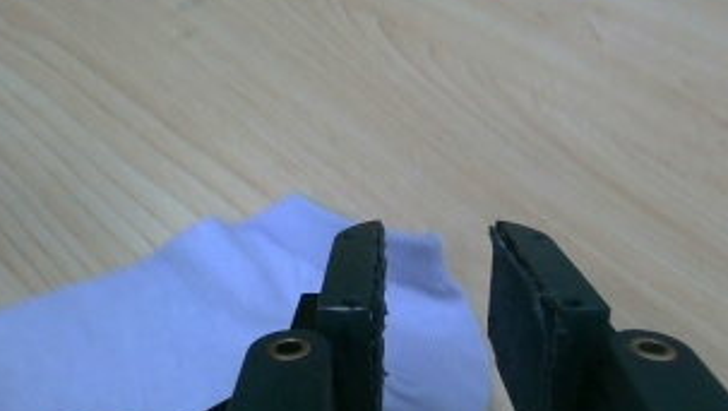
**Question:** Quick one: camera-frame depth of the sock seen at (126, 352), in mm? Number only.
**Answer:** 150

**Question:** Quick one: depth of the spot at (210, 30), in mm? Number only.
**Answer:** 250

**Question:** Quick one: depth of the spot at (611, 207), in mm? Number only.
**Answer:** 173

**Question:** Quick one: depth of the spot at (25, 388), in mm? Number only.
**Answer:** 148

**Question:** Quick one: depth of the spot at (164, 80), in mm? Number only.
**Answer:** 230

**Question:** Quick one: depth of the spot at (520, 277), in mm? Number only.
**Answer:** 83

